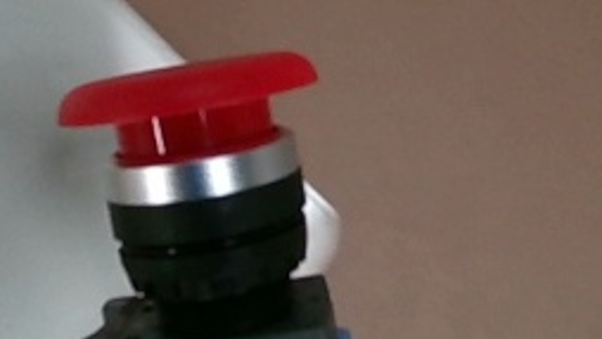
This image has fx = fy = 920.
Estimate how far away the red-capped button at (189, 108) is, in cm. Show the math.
Real size: about 1.4 cm
Opposite edges: (183, 64), (197, 158)
Apparent size = sqrt((197 - 183)^2 + (158 - 64)^2) = 95 px
Depth = focal length * real size / apparent size = 920 * 1.4 / 95 = 13.6 cm
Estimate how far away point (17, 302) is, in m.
0.293
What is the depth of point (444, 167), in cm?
44.8
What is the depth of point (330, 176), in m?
0.440
